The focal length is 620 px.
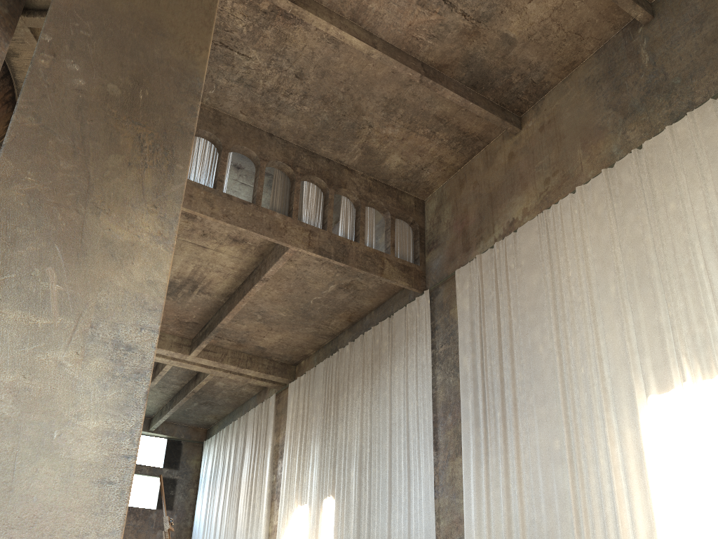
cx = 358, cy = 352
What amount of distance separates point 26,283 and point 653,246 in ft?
29.2

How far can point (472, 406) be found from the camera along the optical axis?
40.2 feet

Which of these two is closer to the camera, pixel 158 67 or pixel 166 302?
pixel 158 67

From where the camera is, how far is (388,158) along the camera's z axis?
14.8 meters

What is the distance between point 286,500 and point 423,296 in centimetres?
799

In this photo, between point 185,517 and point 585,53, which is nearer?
point 585,53

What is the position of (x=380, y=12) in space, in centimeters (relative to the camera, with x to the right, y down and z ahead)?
(39, -622, 1129)

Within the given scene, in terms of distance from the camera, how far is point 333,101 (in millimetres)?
13222

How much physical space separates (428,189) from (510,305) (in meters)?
5.08

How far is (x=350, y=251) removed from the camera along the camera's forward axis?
14.2 meters

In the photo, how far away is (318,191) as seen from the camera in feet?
48.4

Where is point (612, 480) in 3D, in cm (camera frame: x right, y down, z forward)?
(374, 188, 908)

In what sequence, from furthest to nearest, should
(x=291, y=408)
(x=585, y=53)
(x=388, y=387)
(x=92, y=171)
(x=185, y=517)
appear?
(x=185, y=517)
(x=291, y=408)
(x=388, y=387)
(x=585, y=53)
(x=92, y=171)

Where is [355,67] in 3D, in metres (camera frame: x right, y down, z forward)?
(-0.06, -5.75, 12.40)

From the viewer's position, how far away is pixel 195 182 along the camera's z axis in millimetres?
12586

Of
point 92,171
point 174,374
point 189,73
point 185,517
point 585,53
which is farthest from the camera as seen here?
point 185,517

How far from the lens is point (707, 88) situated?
9544mm

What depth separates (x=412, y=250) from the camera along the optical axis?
15.8 meters

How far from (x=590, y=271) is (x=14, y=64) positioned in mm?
8721

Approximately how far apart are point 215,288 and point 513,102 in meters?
8.56

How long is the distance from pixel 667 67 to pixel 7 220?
34.9 feet

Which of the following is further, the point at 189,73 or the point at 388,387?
the point at 388,387

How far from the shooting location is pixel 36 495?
318cm
